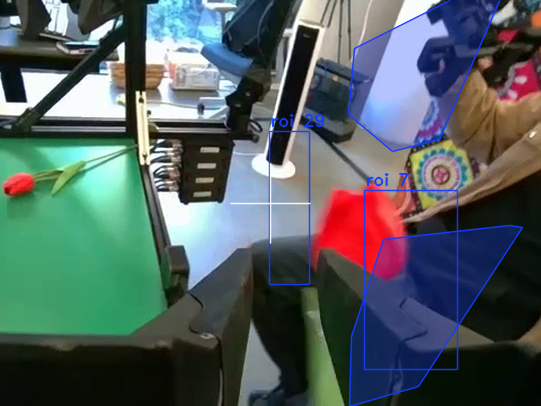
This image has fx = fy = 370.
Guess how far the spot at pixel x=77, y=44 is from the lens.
1.03 m

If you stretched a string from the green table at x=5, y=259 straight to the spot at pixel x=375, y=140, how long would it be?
3.03 m

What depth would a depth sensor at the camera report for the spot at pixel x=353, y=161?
2.77 m

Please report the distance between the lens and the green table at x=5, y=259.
0.47 m

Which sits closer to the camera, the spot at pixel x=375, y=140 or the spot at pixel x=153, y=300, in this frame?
the spot at pixel x=153, y=300

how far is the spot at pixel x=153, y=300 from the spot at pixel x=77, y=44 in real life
0.92 m

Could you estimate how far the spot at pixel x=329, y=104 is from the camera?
3.08 m

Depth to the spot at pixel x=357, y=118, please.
3.13 m

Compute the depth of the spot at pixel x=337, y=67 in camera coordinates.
2.95 m

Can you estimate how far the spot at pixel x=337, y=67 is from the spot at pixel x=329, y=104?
0.29 m

